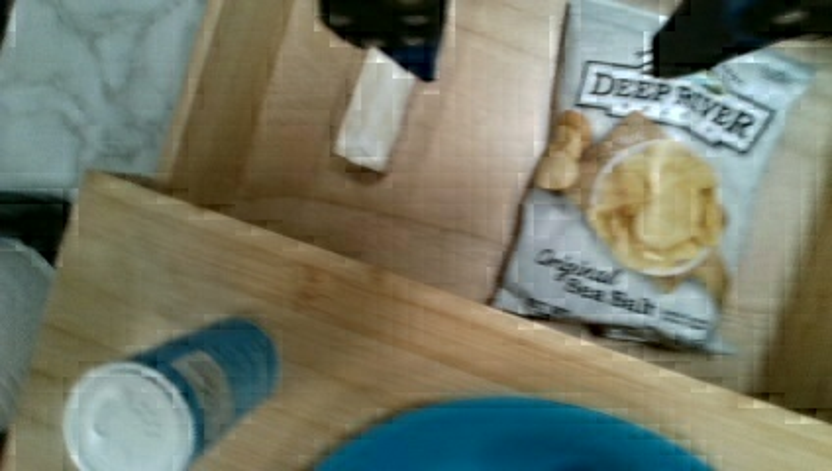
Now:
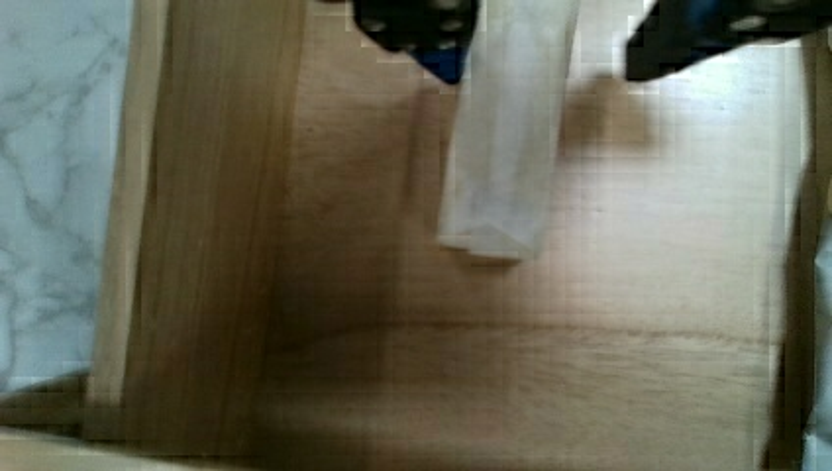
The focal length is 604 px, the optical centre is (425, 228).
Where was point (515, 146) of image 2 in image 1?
[382, 110]
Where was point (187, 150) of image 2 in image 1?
[215, 77]
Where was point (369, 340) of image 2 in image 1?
[292, 203]
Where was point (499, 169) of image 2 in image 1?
[372, 121]
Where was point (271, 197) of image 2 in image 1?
[253, 111]
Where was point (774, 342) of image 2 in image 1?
[503, 244]
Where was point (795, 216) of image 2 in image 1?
[529, 181]
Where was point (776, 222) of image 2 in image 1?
[518, 182]
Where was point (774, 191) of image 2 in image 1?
[521, 165]
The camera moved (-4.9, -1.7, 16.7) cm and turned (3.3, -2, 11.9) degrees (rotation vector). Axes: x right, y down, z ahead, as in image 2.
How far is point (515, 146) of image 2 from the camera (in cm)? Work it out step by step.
Match in image 1: (382, 110)
Lens distortion: small
Without the rotation = (382, 110) rotated by (-3.3, 2, -11.9) degrees = (384, 155)
Parallax in x = 384 - 515 = -131 px
Pixels from centre = 384 - 425 = -41 px
Depth = (focal length × move right - pixels from centre × move ahead) / parallax = (604 × (-4.9) - (-41) × 16.7) / (-131) = (-2959.6 - (-684.7)) / (-131) = -2274.9 / (-131) = 17.4 cm
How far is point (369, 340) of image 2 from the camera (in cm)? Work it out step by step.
Match in image 1: (292, 203)
Lens distortion: small
Without the rotation = (292, 203) rotated by (-3.3, 2, -11.9) degrees = (315, 263)
Parallax in y = 263 - 340 = -77 px
Pixels from centre = 263 - 228 = 35 px
Depth = (focal length × move down - pixels from centre × move ahead) / parallax = (604 × (-1.7) - 35 × 16.7) / (-77) = (-1026.8 - 584.5) / (-77) = -1611.3 / (-77) = 20.9 cm
